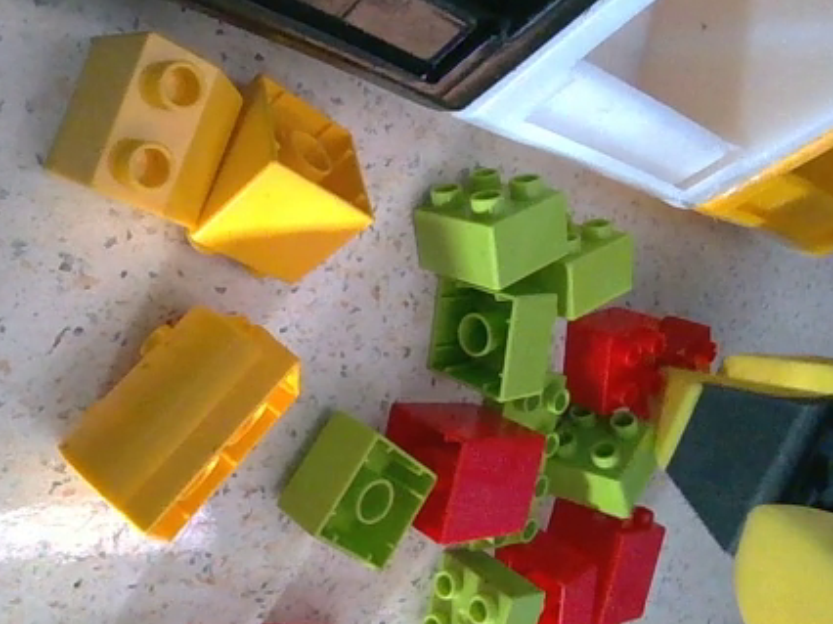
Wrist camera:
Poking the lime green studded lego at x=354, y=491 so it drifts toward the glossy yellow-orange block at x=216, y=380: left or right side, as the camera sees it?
Right.
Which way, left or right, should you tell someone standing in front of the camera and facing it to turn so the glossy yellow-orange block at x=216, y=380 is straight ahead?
Right.
